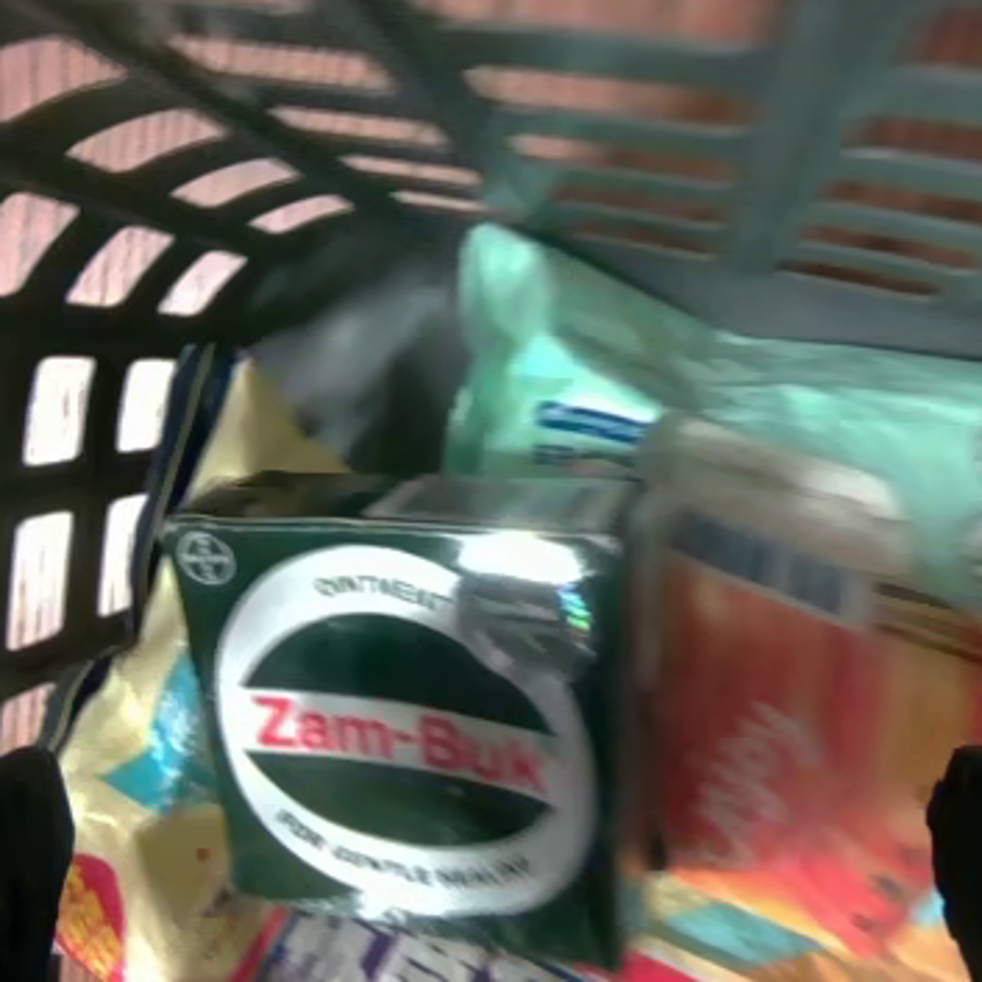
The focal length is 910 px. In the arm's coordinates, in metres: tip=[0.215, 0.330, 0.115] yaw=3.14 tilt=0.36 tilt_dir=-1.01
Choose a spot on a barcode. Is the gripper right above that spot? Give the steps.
Barcode: pixel (813, 582)
Spot straight below the gripper: (514, 725)
Gap right in the picture ≈ 0.039 m
Gap up in the picture ≈ 0.015 m
Picture right, in the arm's axes = (cos(yaw), sin(yaw)) = (cos(3.14), sin(3.14)) = (-1.000, 0.002)
Picture up, in the arm's axes = (-sin(yaw), cos(yaw)) = (-0.002, -1.000)
Move = gap right × picture right + gap up × picture up = 0.039 × (-1.000, 0.002) + 0.015 × (-0.002, -1.000) = (-0.039, -0.015) m
Target = tip + move = (0.215, 0.330) + (-0.039, -0.015) = (0.176, 0.315) m
Length of the move = √((-0.039)² + (-0.015)²) = 0.042 m
Lined up (within 0.02 m)? 0.042 ≥ 0.02, so no
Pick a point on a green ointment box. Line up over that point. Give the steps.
Green ointment box: pixel (407, 602)
Spot straight below the gripper: (514, 725)
Gap right in the picture ≈ -0.014 m
Gap up in the picture ≈ 0.016 m
Picture right, in the arm's axes = (cos(yaw), sin(yaw)) = (cos(3.14), sin(3.14)) = (-1.000, 0.002)
Picture up, in the arm's axes = (-sin(yaw), cos(yaw)) = (-0.002, -1.000)
Move = gap right × picture right + gap up × picture up = -0.014 × (-1.000, 0.002) + 0.016 × (-0.002, -1.000) = (0.014, -0.016) m
Target = tip + move = (0.215, 0.330) + (0.014, -0.016) = (0.229, 0.314) m
Length of the move = √(0.014² + (-0.016)²) = 0.021 m
Already lined up (within 0.02 m)? 0.021 ≥ 0.02, so no
